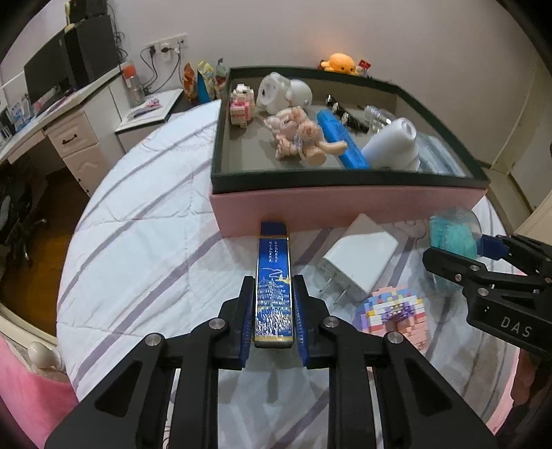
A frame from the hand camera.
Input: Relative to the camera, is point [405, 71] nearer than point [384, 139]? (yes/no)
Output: No
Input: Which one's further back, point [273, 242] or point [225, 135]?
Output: It would be point [225, 135].
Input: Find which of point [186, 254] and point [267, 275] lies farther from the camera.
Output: I think point [186, 254].
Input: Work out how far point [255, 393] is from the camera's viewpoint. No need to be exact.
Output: 10 centimeters or so.
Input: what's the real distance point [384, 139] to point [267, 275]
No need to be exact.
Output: 17 centimeters
